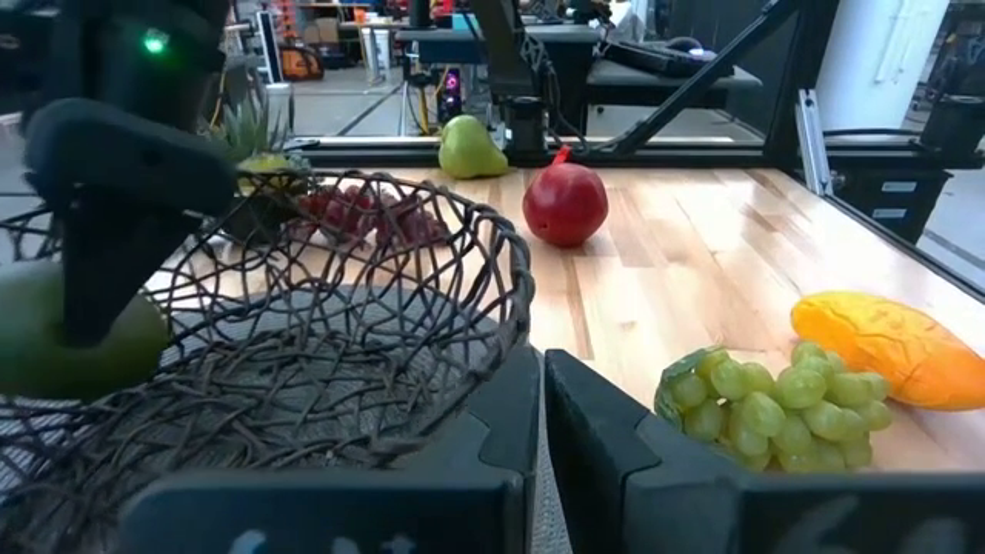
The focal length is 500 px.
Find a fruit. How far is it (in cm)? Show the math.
Location: (551, 191)
Edges: (536, 179), (595, 230)
Apparent size = sqrt((595 - 536)**2 + (230 - 179)**2) = 78 px
Physical size ~ 6.9 cm
Depth = focal length * physical size / apparent size = 500 * 6.9 / 78 = 44.2 cm
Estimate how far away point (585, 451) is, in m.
0.07
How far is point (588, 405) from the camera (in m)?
0.08
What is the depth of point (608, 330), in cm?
34.4
